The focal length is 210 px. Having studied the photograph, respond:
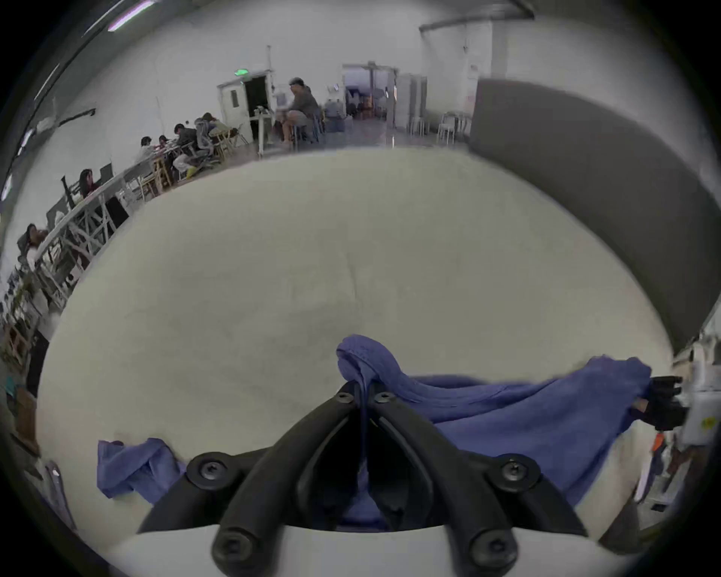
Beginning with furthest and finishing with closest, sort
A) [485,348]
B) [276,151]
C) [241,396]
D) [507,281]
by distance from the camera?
[276,151] → [507,281] → [485,348] → [241,396]

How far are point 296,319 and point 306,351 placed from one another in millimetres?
47

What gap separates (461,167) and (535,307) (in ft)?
2.43

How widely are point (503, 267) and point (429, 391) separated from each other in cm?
28.8

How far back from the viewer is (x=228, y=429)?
6.21 inches

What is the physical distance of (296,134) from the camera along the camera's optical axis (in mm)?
3017

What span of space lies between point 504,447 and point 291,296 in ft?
0.94

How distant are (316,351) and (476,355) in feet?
0.60

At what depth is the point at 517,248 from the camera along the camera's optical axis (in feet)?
1.18

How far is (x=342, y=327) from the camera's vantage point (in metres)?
0.25

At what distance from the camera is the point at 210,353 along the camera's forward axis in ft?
0.70

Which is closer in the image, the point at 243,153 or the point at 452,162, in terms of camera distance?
the point at 452,162

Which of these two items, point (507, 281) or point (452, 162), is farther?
point (452, 162)

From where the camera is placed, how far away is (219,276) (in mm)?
301

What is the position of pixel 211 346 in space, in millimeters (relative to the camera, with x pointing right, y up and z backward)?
(-186, -71, -219)

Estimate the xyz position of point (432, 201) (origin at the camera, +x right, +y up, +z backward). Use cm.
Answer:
(17.5, 21.6, -47.8)

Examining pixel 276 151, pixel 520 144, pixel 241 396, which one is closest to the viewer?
pixel 241 396

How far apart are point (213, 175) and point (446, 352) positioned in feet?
3.89

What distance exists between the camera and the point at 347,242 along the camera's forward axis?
0.35m

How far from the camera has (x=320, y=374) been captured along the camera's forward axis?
0.21 metres

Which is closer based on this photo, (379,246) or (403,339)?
(403,339)

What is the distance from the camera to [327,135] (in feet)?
14.56

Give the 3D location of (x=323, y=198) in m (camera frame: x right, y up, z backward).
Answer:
(-0.091, 0.220, -0.481)
